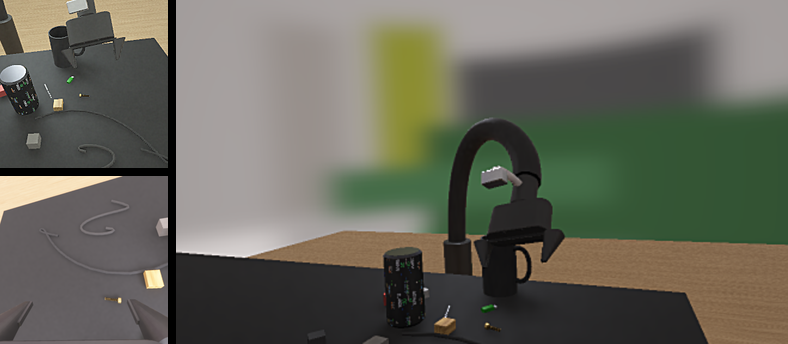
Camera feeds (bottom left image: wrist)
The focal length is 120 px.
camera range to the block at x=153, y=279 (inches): 8
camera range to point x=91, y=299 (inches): 9
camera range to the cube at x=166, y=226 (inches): 9
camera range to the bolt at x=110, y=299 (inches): 8
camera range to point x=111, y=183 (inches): 14
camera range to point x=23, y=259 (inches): 12
